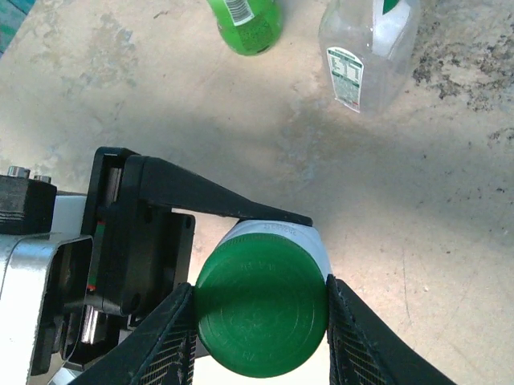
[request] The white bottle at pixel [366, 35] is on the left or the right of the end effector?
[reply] right
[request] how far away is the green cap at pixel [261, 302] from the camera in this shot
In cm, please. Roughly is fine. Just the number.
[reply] 9
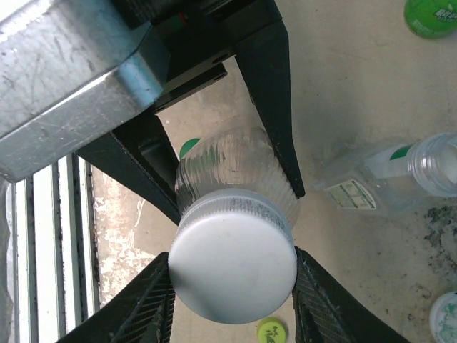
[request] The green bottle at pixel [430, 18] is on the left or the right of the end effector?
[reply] right
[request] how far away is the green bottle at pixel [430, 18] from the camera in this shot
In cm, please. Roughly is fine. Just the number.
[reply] 32
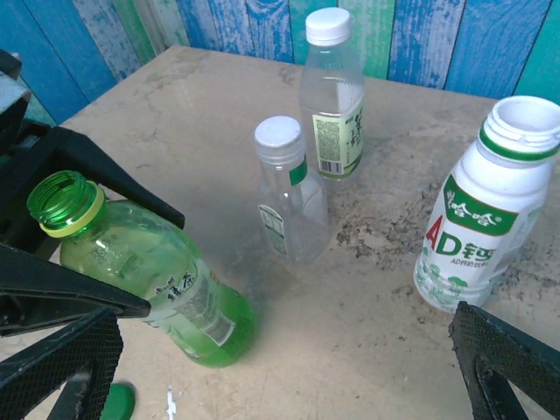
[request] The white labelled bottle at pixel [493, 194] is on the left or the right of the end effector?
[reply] right
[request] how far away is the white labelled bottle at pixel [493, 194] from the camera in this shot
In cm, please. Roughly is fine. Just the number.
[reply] 20
